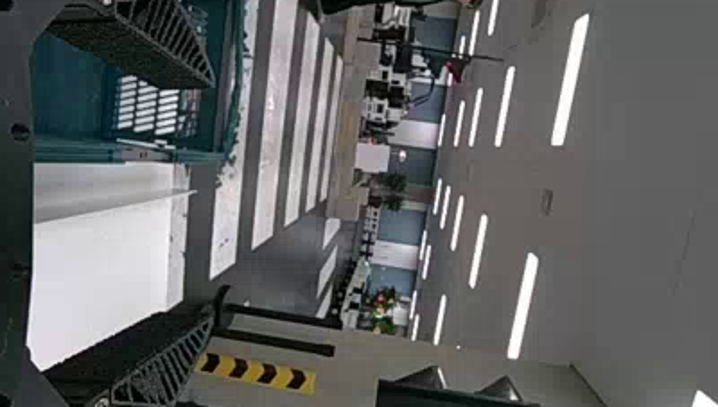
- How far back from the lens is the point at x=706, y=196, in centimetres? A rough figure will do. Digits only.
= 198
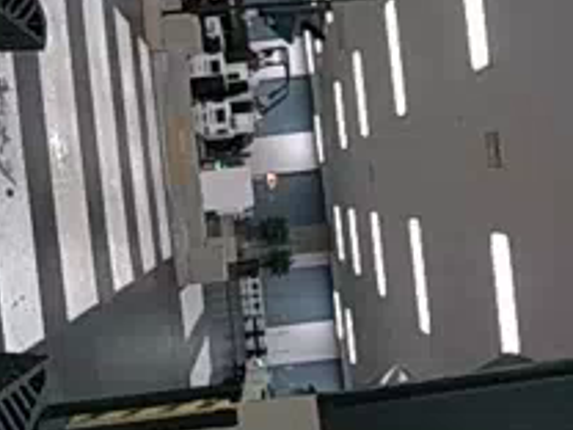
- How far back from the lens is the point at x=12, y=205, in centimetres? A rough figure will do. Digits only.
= 254
